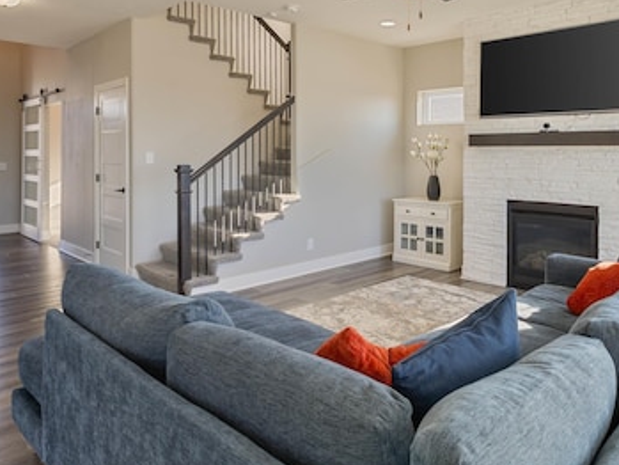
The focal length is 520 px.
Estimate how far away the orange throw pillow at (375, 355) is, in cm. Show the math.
Endpoints: (315, 353), (424, 342)
Actual size ≈ 29.8 cm
Size in pixels = sqrt((424 - 315)^2 + (353 - 342)^2) = 110 px
Distance from the camera = focal length * actual size / size in pixels = 520 * 29.8 / 110 = 140.9 cm
